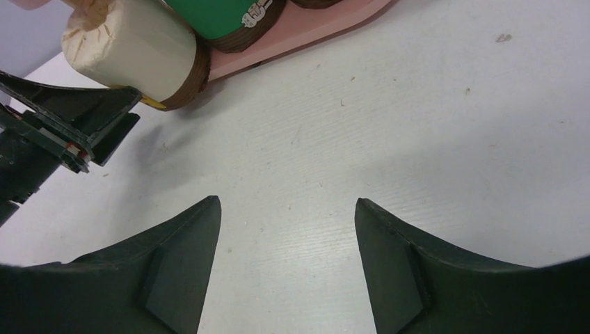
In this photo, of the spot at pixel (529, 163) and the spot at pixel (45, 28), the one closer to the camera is the spot at pixel (529, 163).
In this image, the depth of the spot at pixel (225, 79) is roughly 0.396 meters.
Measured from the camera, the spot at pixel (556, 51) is 0.232 meters away.
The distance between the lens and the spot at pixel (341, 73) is 0.317 meters.
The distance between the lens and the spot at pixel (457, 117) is 0.252 meters.
